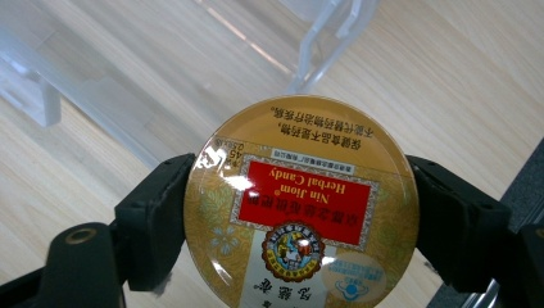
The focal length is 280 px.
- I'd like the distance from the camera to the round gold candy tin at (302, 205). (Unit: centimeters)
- ~7.3 cm
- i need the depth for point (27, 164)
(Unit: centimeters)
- ~24.1 cm
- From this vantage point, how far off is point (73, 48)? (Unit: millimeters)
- ~256 mm
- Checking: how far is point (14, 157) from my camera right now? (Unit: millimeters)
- ~241 mm
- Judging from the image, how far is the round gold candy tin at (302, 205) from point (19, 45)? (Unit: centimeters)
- ~31.6 cm
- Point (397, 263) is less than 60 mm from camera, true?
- no
